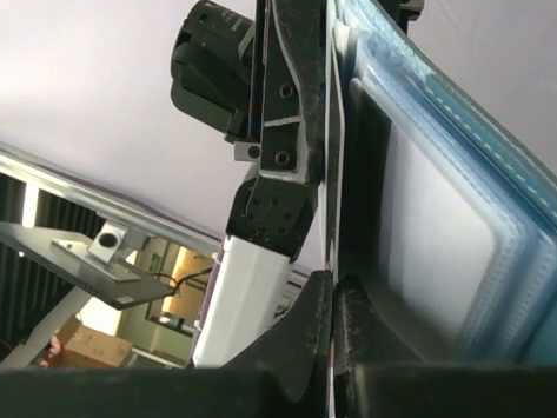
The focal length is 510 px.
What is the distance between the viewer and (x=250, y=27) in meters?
0.31

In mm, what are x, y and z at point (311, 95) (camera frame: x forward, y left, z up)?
(182, -12, 40)

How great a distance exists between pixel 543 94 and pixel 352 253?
57.3cm

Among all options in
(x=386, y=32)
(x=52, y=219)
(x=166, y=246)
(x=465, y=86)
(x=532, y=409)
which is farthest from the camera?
(x=52, y=219)

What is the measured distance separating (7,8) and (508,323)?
773 millimetres

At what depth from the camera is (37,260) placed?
68.4 cm

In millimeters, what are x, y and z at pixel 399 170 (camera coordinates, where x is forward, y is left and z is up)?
(110, -27, 9)

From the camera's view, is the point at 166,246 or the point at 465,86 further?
the point at 166,246

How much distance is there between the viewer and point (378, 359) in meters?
0.08

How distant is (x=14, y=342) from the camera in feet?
13.97

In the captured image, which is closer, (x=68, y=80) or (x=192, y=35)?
(x=192, y=35)

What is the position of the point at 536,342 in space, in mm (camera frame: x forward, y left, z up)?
(82, -44, -23)

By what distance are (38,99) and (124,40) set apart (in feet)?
0.55

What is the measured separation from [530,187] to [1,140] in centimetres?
85.9

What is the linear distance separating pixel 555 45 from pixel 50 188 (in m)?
0.73

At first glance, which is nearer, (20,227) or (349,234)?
(349,234)

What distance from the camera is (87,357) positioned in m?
4.06

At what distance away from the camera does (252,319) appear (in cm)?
42.2

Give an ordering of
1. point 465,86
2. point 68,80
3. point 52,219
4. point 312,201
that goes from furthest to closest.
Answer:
point 52,219 → point 68,80 → point 465,86 → point 312,201

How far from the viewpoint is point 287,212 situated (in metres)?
0.36

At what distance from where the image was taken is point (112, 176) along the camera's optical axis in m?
0.79

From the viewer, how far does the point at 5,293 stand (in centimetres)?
395.4

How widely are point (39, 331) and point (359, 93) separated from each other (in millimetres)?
4817
